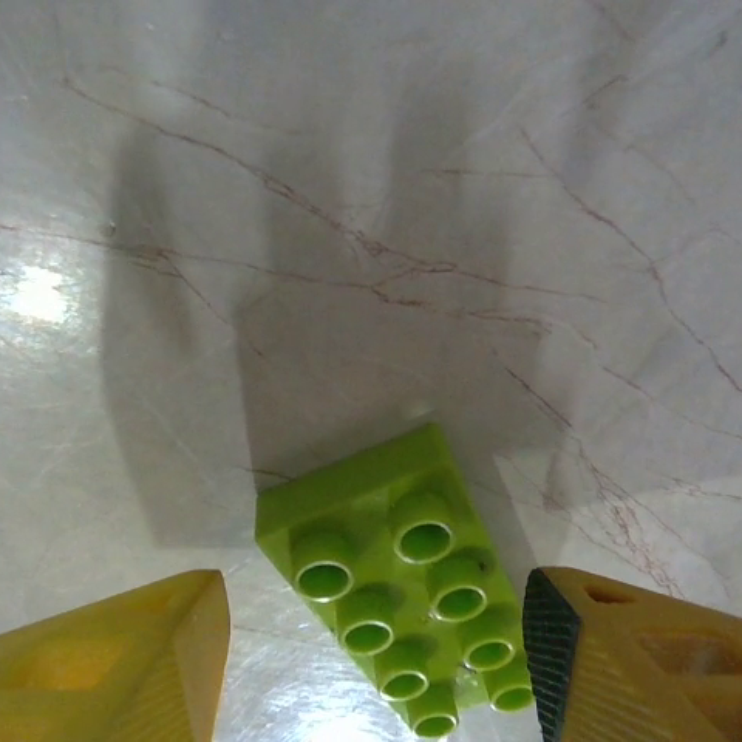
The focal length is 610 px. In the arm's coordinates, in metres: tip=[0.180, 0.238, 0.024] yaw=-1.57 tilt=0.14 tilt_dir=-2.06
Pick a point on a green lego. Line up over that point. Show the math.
Green lego: pixel (377, 537)
Spot straight below the gripper: (375, 588)
Offset right in the image ~ 0.000 m
Offset up in the image ~ 0.010 m
Image right, in the arm's axes = (cos(yaw), sin(yaw)) = (cos(-1.57), sin(-1.57)) = (0.001, -1.000)
Image up, in the arm's axes = (-sin(yaw), cos(yaw)) = (1.000, 0.001)
Move = offset right * image right + offset up * image up = 0.000 * (0.001, -1.000) + 0.010 * (1.000, 0.001) = (0.010, 0.000) m
Goal = tip + move = (0.180, 0.238) + (0.010, 0.000) = (0.190, 0.238) m
Length of the move = sqrt(0.010**2 + 0.000**2) = 0.010 m
Lined up already (within 0.02 m)? 0.010 < 0.02, so yes
